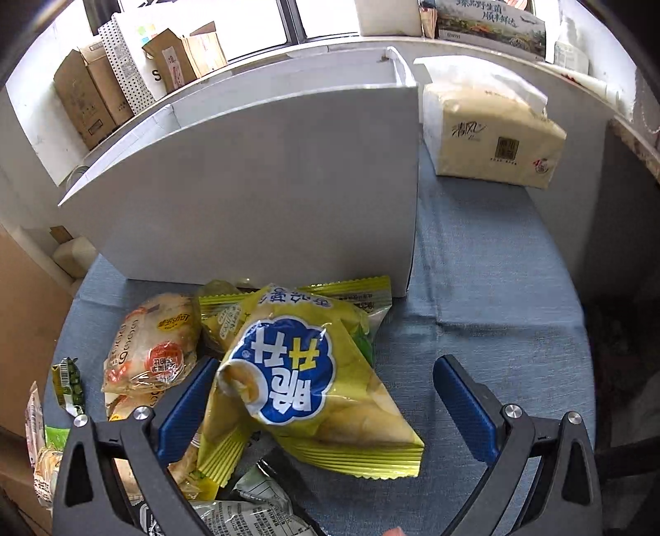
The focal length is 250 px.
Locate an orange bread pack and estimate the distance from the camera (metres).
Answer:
(153, 346), 0.123 metres

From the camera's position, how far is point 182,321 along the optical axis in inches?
5.46

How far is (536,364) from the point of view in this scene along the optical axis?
10.7 cm

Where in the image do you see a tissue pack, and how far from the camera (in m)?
(491,136), 0.156 m

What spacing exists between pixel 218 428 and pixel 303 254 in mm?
93

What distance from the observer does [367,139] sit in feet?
0.233

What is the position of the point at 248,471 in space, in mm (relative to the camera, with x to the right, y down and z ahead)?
(-40, 98, 103)

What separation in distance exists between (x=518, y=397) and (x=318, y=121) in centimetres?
16.2

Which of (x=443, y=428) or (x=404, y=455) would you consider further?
(x=443, y=428)

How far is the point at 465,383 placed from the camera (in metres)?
0.081

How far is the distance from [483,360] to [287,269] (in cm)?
12.5

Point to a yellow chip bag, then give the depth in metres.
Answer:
(305,379), 0.082 metres

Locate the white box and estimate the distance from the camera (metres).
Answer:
(264, 186), 0.095 metres

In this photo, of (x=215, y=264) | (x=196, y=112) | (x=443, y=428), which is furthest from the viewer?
(x=196, y=112)

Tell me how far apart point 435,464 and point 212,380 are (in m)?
0.115

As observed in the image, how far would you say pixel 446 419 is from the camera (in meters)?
0.107

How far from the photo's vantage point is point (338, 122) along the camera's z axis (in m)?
0.067

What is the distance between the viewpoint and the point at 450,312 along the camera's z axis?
0.455 feet

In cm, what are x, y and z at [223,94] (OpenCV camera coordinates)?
(-11.9, -22.5, 21.8)

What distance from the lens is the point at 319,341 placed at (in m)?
0.088

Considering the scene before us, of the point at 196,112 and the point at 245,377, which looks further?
the point at 196,112
